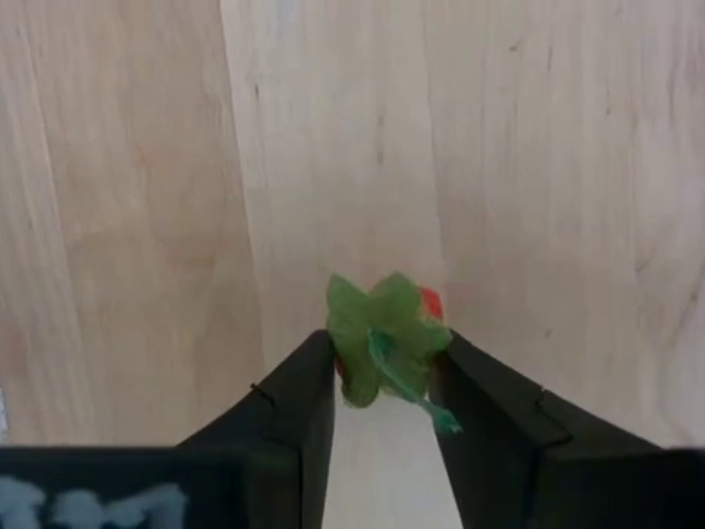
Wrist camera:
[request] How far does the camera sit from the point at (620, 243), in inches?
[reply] 4.7 inches.
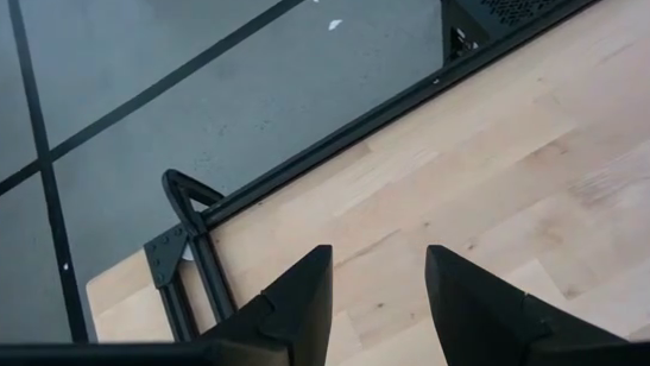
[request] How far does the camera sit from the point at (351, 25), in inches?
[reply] 62.8 inches.
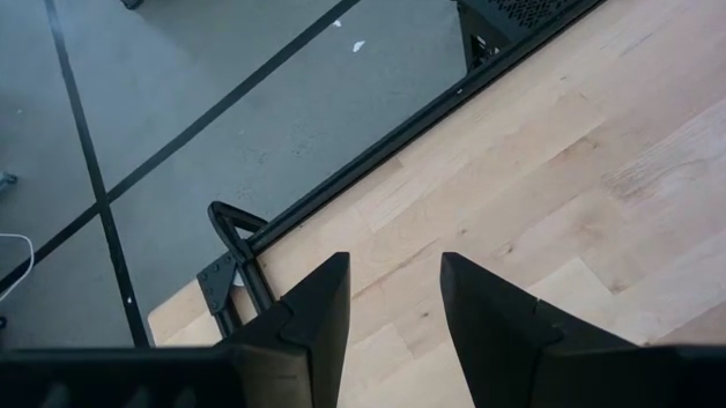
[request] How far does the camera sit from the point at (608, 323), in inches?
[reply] 13.6 inches.
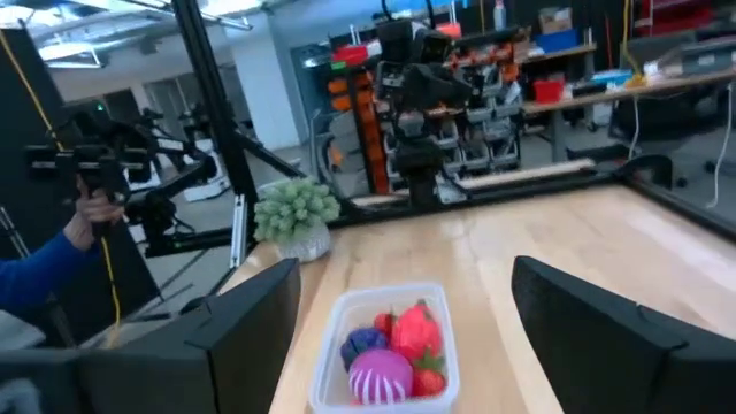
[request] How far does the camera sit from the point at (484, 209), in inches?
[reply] 28.2 inches.
